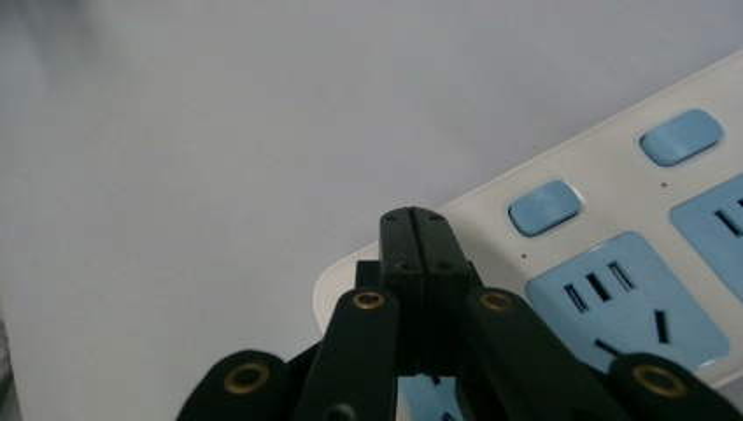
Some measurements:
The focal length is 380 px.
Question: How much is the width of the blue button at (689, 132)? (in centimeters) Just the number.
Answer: 1.1

